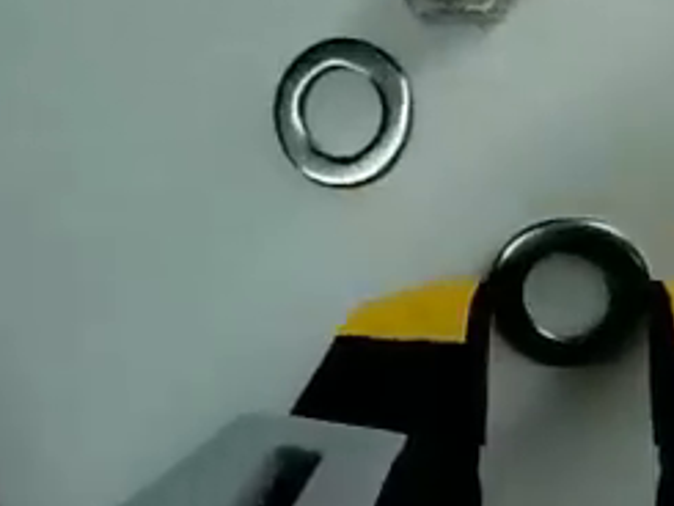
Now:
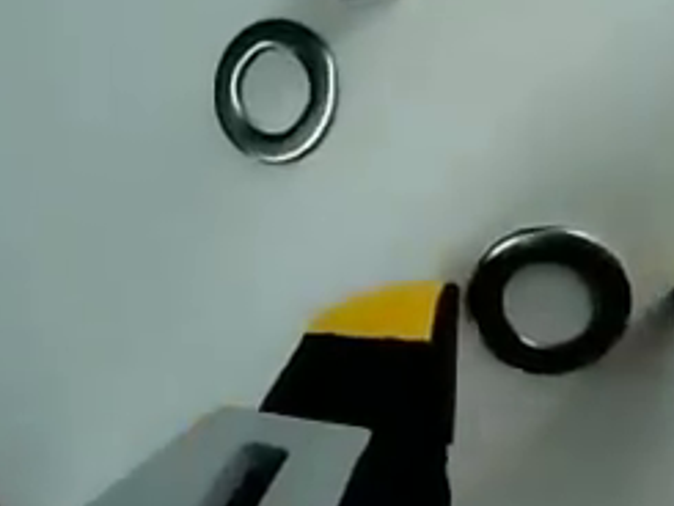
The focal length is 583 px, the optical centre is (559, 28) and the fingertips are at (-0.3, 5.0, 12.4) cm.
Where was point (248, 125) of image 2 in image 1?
[311, 145]
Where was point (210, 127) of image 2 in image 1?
[266, 141]
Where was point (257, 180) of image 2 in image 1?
[317, 200]
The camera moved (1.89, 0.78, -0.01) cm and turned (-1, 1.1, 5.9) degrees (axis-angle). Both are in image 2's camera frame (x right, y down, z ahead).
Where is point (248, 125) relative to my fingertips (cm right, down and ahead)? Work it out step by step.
In image 1: (311, 145)
Lens distortion: too large to triangulate
Depth by eye ≈ 13.5 cm
Right of the camera ≈ -8.1 cm
Down from the camera ≈ 2.5 cm
Offset = (right, down, depth) − fingertips = (-8.1, 2.5, 13.5) − (-0.3, 5.0, 12.4) = (-7.8, -2.5, 1.1) cm
Between the fingers? no
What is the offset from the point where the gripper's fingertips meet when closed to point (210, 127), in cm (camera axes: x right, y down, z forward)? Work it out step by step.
In image 1: (266, 141)
Lens distortion: too large to triangulate
Depth by eye ≈ 13.5 cm
Right of the camera ≈ -9.4 cm
Down from the camera ≈ 2.7 cm
Offset = (right, down, depth) − fingertips = (-9.4, 2.7, 13.5) − (-0.3, 5.0, 12.4) = (-9.1, -2.3, 1.1) cm
Between the fingers? no
